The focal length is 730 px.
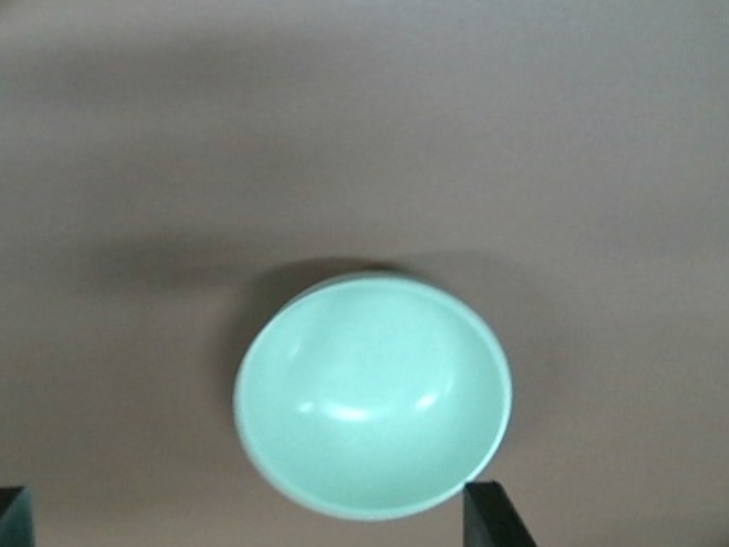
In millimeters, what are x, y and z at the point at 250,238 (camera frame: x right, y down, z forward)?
(-61, -19, 386)

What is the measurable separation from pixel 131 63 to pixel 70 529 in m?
0.292

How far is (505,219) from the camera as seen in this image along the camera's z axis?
0.389 m

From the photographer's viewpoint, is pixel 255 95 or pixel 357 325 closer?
pixel 255 95

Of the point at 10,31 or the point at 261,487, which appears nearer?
the point at 10,31

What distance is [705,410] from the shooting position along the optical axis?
43.8 centimetres

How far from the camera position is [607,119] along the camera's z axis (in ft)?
1.217

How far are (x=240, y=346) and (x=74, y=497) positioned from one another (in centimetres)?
14.8

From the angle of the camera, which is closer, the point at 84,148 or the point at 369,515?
the point at 84,148

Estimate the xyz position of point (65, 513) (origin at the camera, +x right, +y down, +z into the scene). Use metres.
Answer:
(-0.186, 0.149, 0.446)

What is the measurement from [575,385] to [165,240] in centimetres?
24.3

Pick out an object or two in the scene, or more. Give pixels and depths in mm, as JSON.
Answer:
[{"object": "bowl", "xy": [372, 400], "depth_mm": 422}]

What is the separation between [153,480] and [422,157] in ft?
0.822

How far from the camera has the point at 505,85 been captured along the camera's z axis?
0.362 metres

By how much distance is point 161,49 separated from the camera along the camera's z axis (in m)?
0.346

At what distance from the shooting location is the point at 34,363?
406 millimetres

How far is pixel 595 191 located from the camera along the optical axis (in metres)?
0.385

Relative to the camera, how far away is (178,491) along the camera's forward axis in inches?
17.47
